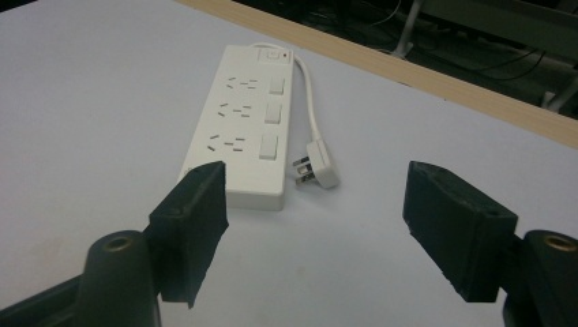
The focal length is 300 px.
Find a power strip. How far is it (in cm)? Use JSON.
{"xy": [241, 132], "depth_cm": 27.3}
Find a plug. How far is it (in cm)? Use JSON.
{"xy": [315, 166], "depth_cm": 24.5}
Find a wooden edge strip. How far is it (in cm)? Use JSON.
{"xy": [548, 124], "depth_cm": 37.7}
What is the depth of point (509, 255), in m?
0.07
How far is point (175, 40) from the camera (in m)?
0.41
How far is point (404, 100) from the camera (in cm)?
35.4
